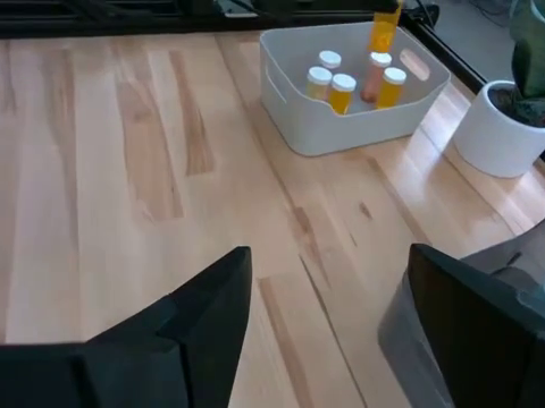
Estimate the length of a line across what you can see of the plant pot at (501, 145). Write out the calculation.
True size ~ 9.1 cm
Opposite edges: (469, 110), (540, 151)
Size in pixels = sqrt((540 - 469)**2 + (151 - 110)**2) = 82 px
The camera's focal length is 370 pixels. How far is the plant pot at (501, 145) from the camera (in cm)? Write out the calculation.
Distance = focal length * true size / size in pixels = 370 * 9.1 / 82 = 41.1 cm
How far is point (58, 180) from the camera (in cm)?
34.2
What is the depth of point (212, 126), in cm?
42.2
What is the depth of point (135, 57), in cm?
48.5
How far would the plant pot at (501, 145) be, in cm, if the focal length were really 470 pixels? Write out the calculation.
Distance = focal length * true size / size in pixels = 470 * 9.1 / 82 = 52.2 cm
